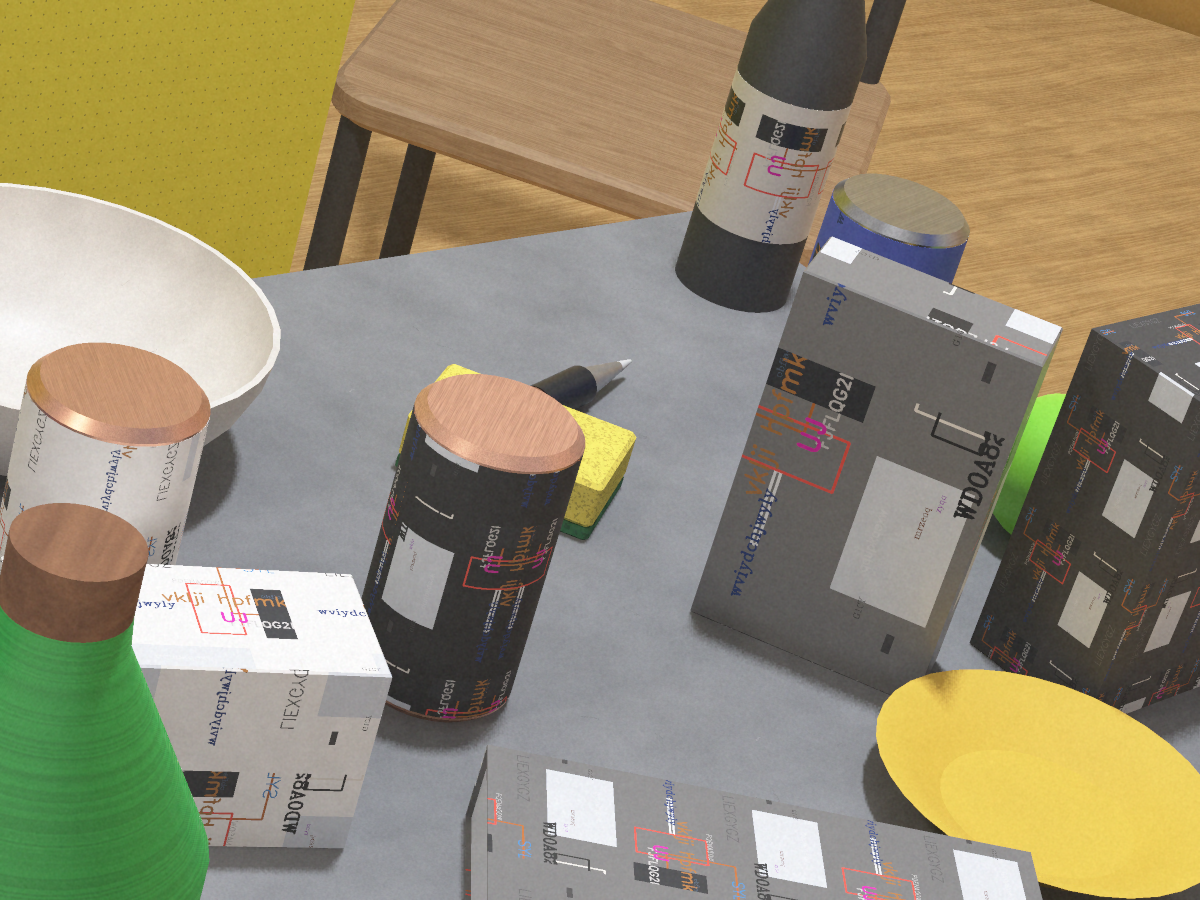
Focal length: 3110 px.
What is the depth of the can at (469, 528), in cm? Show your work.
Physical span: about 13.4 cm
Edges: (416, 717), (512, 380)
Span in pixels = sqrt((512 - 416)^2 + (717 - 380)^2) = 350 px
Depth = focal length * physical span / span in pixels = 3110 * 13.4 / 350 = 119.1 cm
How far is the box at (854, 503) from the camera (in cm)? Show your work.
Physical span: about 17.1 cm
Edges: (797, 655), (940, 280)
Span in pixels = sqrt((940 - 797)^2 + (655 - 280)^2) = 401 px
Depth = focal length * physical span / span in pixels = 3110 * 17.1 / 401 = 132.6 cm
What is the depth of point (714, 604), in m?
1.31
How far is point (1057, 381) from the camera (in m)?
3.50
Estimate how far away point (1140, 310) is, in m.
3.73
